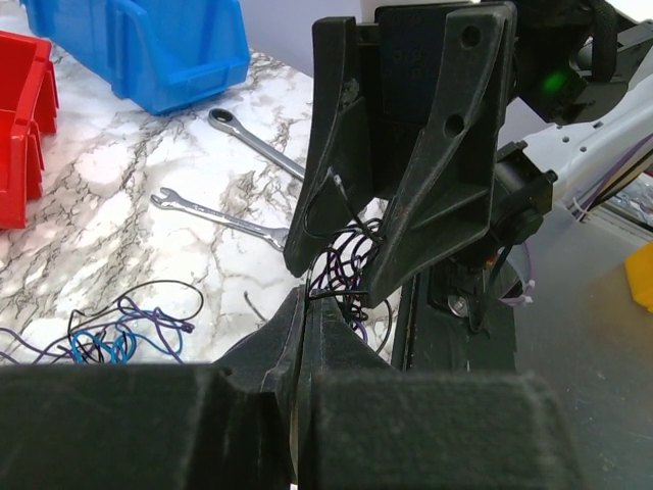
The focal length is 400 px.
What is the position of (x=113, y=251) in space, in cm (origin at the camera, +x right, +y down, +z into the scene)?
(-18.4, 0.1, 33.8)

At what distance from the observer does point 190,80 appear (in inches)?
17.74

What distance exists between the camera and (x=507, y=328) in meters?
0.460

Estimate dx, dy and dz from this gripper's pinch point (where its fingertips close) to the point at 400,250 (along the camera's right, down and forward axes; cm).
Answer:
(3.6, -1.8, 1.9)

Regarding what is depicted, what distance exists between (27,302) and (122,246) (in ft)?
0.268

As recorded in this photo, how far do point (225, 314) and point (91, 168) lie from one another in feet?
0.656

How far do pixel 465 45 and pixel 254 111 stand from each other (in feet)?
1.452

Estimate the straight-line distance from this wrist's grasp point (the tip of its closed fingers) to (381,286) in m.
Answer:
0.033

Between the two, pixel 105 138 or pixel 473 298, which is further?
pixel 473 298

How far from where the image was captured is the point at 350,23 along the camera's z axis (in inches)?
7.15

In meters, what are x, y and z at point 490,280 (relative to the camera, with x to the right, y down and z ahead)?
(0.202, 0.038, 0.500)

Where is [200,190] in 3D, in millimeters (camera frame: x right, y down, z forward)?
(-136, -63, 420)

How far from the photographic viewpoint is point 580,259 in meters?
0.621

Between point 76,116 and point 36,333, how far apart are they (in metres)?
0.254

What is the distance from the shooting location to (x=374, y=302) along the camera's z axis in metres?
0.167

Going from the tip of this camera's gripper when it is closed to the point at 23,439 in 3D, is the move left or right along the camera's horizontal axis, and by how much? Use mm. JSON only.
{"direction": "left", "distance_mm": 17}

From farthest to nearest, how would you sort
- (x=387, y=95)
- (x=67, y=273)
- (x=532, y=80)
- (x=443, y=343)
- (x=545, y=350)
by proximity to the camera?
(x=545, y=350) > (x=443, y=343) > (x=67, y=273) > (x=532, y=80) > (x=387, y=95)

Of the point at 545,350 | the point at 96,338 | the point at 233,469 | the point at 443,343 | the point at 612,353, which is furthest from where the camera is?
the point at 612,353

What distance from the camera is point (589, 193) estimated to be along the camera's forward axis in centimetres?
69.0

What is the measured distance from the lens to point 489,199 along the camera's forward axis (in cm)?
18.8

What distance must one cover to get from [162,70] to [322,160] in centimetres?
32.0

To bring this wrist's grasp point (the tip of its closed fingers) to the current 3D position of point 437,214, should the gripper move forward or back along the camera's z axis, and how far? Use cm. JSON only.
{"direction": "forward", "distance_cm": 2.8}

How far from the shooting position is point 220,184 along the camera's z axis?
437 mm

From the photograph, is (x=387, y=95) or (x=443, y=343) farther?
(x=443, y=343)

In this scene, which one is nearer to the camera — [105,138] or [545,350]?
[105,138]

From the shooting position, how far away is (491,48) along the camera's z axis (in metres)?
0.145

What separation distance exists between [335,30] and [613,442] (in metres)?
0.474
